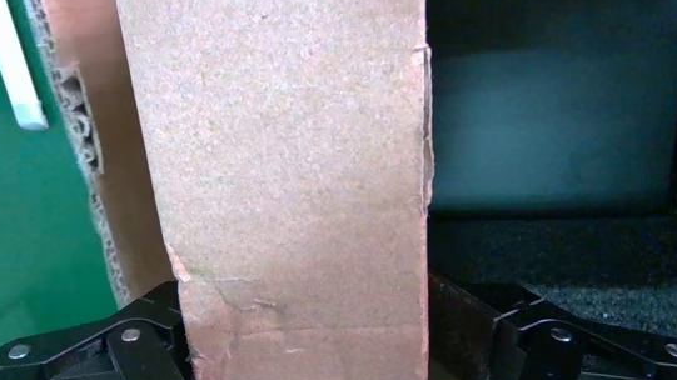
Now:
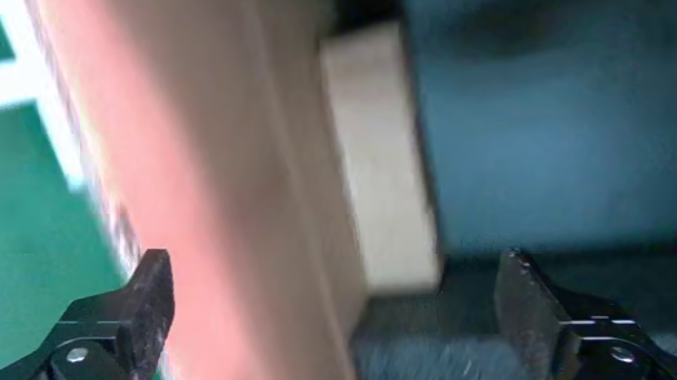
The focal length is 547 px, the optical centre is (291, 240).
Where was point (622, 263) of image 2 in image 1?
[582, 223]
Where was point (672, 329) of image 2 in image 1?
[629, 283]
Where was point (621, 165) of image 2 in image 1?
[591, 126]
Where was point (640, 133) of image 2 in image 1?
[612, 94]
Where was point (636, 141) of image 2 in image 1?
[608, 103]
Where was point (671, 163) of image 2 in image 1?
[638, 127]
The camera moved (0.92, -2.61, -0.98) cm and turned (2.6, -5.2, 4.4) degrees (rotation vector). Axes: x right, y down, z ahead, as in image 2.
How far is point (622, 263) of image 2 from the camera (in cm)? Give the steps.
In image 1: (582, 223)
Lens distortion: small
Corrected for the turn = (582, 223) rotated by (-2.6, 5.2, -4.4) degrees = (647, 222)
Shift in y = 222 - 263 = -41 px
Pixels from centre = 222 - 240 = -18 px
Depth = (focal length · move down - pixels from centre · move ahead) / shift = (547 · (-2.61) - (-18) · (-0.98)) / (-41) = (-1427.67 - 17.64) / (-41) = -1445.31 / (-41) = 35.3 cm
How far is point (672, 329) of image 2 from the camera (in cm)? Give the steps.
In image 1: (629, 283)
Lens distortion: small
Corrected for the turn = (629, 283) rotated by (-2.6, 5.2, -4.4) degrees = (707, 282)
Shift in y = 282 - 329 = -47 px
Pixels from centre = 282 - 240 = 42 px
Depth = (focal length · move down - pixels from centre · move ahead) / shift = (547 · (-2.61) - 42 · (-0.98)) / (-47) = (-1427.67 - (-41.16)) / (-47) = -1386.51 / (-47) = 29.5 cm
